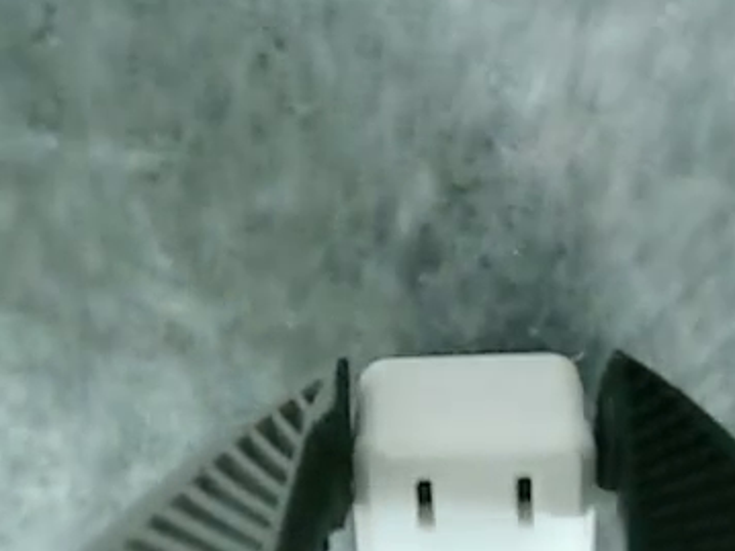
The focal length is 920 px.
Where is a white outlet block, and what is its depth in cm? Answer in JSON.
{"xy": [473, 511], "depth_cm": 11.2}
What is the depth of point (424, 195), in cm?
12.9
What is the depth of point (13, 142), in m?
0.132
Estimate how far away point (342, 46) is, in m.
0.123
